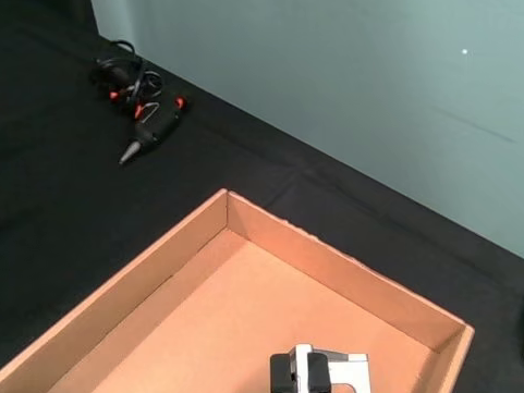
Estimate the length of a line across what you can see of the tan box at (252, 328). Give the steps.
True span ≈ 25.3 cm
Endpoints: (27, 348), (446, 311)
Span in the image = sqrt((446 - 27)^2 + (348 - 311)^2) = 421 px
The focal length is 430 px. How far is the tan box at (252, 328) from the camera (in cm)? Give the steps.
Depth = focal length * true span / span in the image = 430 * 25.3 / 421 = 25.8 cm
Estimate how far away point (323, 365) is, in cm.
14.6
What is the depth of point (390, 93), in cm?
66.5
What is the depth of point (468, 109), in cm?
60.1
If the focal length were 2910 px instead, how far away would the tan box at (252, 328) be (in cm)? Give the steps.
Depth = focal length * true span / span in the image = 2910 * 25.3 / 421 = 174.9 cm
